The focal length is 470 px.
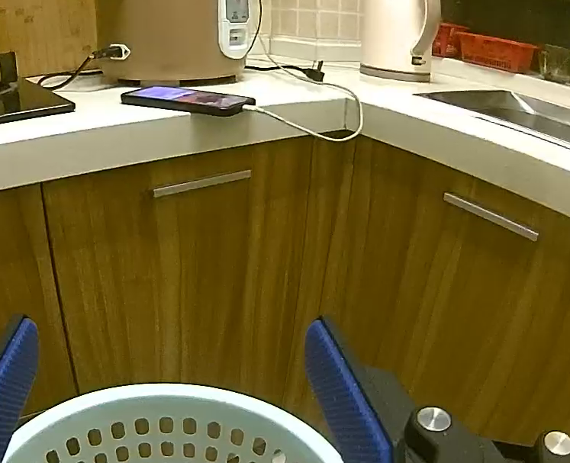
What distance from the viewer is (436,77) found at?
1.02m

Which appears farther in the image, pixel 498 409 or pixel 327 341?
pixel 498 409

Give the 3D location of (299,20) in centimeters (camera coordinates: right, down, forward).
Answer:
(5.8, -54.6, 115.2)

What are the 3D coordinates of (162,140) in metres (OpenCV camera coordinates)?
(-0.137, -0.103, 0.513)

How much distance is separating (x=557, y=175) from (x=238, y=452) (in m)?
0.43

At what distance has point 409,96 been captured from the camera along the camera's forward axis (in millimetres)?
702

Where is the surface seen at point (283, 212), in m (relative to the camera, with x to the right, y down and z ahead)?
(-0.002, -0.028, 0.708)

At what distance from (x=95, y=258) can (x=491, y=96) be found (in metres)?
0.79

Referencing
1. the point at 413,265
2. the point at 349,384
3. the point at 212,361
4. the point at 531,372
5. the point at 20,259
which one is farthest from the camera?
the point at 212,361

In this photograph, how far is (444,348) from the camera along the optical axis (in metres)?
0.66

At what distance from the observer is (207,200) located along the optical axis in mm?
608

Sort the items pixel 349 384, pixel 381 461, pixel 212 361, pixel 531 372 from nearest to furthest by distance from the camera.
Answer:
1. pixel 381 461
2. pixel 349 384
3. pixel 531 372
4. pixel 212 361

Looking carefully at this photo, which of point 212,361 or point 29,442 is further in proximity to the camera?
point 212,361

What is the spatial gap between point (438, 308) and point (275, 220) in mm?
278

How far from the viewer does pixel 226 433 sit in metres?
0.37

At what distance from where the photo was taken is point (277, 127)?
614mm

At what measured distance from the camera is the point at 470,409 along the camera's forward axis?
63.7cm

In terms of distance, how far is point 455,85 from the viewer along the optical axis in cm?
92.5

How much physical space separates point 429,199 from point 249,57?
2.058 ft

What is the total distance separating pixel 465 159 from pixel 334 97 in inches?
8.73

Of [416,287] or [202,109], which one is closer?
[202,109]

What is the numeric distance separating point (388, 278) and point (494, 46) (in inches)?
26.60

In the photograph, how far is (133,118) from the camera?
0.49 meters
